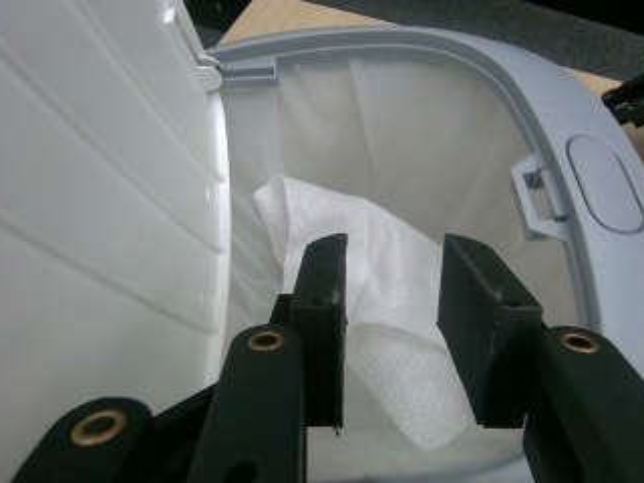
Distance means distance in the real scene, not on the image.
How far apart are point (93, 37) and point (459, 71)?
14.1 cm

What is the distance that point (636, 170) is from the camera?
15.1 cm

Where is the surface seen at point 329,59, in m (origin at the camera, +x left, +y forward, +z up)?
(-0.004, 0.200, 0.083)

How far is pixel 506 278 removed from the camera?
3.18 inches

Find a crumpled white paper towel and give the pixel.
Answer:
(373,242)

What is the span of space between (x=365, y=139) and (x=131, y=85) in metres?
0.131

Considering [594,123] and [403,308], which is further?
[403,308]

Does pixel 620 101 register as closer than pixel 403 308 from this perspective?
No

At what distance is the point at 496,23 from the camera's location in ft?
4.954

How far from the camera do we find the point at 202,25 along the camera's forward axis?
162.8 cm

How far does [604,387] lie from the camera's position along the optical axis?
5.7cm

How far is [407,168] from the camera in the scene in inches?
9.43

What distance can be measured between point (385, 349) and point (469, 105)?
118 mm

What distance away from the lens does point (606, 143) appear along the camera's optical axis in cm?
15.4

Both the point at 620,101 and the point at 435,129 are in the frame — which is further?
the point at 620,101

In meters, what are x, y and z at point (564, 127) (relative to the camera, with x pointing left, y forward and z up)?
(-0.091, 0.156, 0.043)

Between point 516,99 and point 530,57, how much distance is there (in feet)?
0.086

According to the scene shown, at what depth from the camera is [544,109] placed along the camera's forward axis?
16.1 cm
